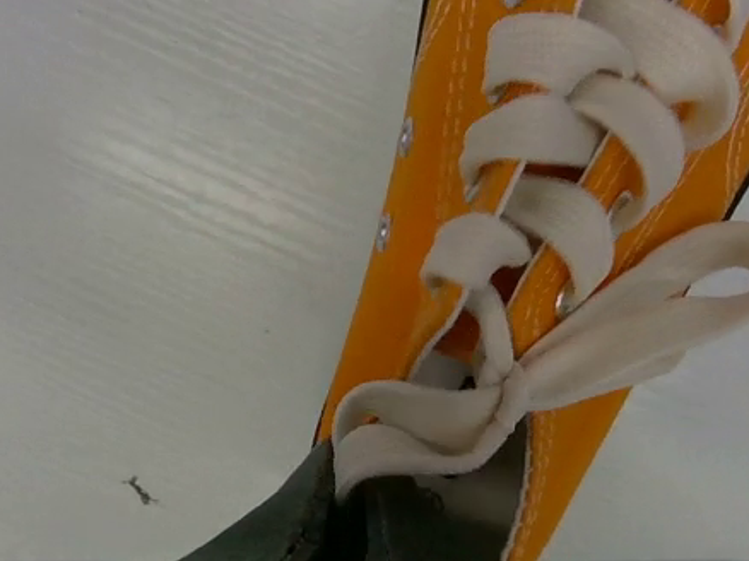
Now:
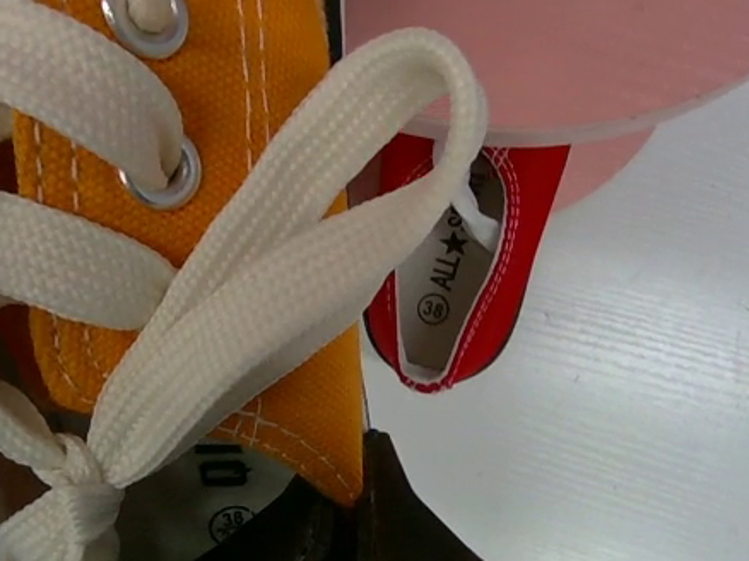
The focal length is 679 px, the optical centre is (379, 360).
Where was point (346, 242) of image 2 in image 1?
moved
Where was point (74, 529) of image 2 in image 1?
moved
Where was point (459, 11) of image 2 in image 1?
out of view
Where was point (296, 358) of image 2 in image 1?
moved
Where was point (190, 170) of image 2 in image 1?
moved
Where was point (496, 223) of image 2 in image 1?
out of view
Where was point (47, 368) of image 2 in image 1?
moved
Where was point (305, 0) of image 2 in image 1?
moved
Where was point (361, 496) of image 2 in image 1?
on the gripper
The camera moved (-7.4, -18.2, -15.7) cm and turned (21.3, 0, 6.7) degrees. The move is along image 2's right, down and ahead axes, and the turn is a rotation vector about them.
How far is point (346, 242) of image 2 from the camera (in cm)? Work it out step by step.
Same point in image 1: it moved, so can't triangulate
Depth by eye ≈ 8.4 cm
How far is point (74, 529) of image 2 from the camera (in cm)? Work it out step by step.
Same point in image 1: it moved, so can't triangulate
Depth by eye ≈ 8.3 cm
